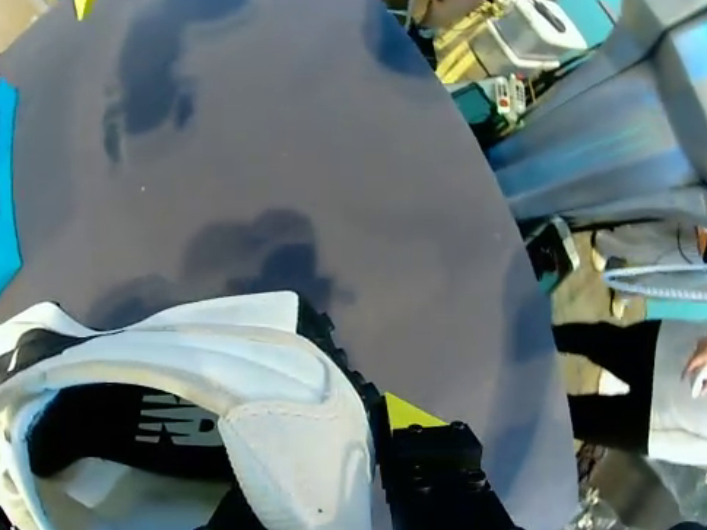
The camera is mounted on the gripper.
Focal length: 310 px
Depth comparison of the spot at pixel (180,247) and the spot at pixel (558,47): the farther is the spot at pixel (558,47).
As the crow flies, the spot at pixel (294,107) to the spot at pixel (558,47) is 142.5 centimeters.
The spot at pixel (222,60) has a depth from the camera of 30.8 centimeters.
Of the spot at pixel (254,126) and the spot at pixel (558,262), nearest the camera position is the spot at pixel (254,126).
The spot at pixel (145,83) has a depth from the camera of 28.6 centimeters.
